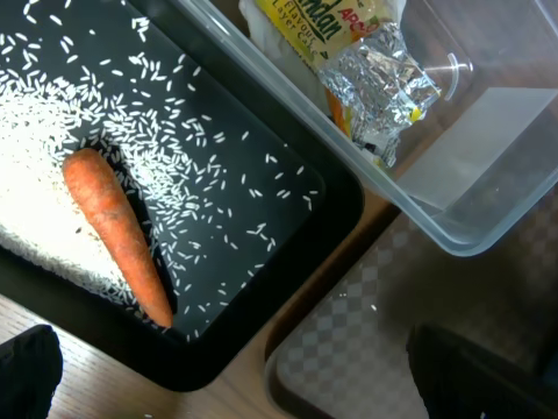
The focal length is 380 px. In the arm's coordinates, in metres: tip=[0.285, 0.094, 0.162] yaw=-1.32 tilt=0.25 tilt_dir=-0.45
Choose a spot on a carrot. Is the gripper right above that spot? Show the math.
Carrot: at (93, 184)
Spot straight below the gripper: (189, 194)
Gap right in the image ≈ -0.057 m
Gap up in the image ≈ 0.014 m
Image right, in the arm's axes = (cos(yaw), sin(yaw)) = (cos(-1.32), sin(-1.32)) = (0.248, -0.969)
Image up, in the arm's axes = (-sin(yaw), cos(yaw)) = (0.969, 0.248)
Move = gap right · image right + gap up · image up = -0.057 · (0.248, -0.969) + 0.014 · (0.969, 0.248) = (-0.001, 0.059) m
Target = tip + move = (0.285, 0.094) + (-0.001, 0.059) = (0.284, 0.153) m
Distance to move = √((-0.001)² + 0.059²) = 0.059 m
Lined up (within 0.02 m)? 0.059 ≥ 0.02, so no
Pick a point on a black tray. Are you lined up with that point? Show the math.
Black tray: at (180, 364)
Spot straight below the gripper: (189, 194)
Gap right in the image ≈ -0.009 m
Gap up in the image ≈ -0.126 m
Image right, in the arm's axes = (cos(yaw), sin(yaw)) = (cos(-1.32), sin(-1.32)) = (0.248, -0.969)
Image up, in the arm's axes = (-sin(yaw), cos(yaw)) = (0.969, 0.248)
Move = gap right · image right + gap up · image up = -0.009 · (0.248, -0.969) + (-0.126) · (0.969, 0.248) = (-0.124, -0.023) m
Target = tip + move = (0.285, 0.094) + (-0.124, -0.023) = (0.161, 0.071) m
Distance to move = √((-0.124)² + (-0.023)²) = 0.126 m
Lined up (within 0.02 m)? 0.126 ≥ 0.02, so no
